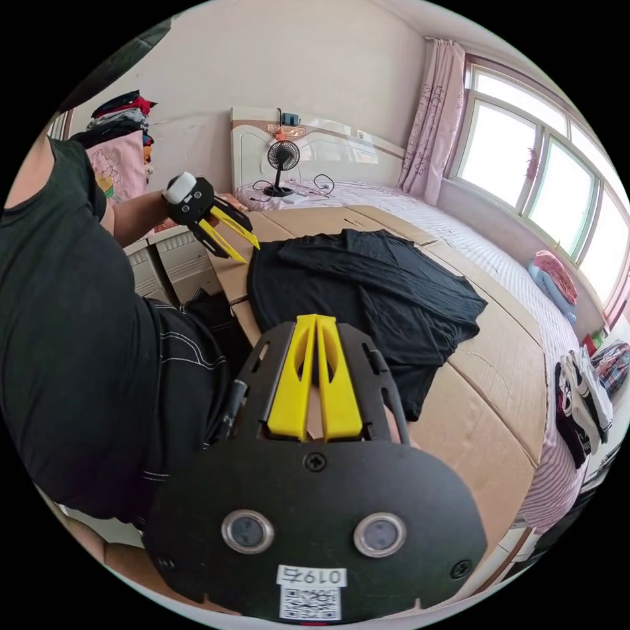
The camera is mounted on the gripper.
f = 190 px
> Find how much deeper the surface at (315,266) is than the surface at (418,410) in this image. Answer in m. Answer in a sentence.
The extra depth of the surface at (315,266) over the surface at (418,410) is 0.230 meters.
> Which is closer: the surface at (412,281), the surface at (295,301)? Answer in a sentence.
Of the surface at (412,281) and the surface at (295,301), the one in front from the camera's view is the surface at (295,301).
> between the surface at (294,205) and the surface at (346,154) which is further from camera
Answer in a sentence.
In terms of distance to the camera, between the surface at (294,205) and the surface at (346,154) the larger belongs to the surface at (346,154).
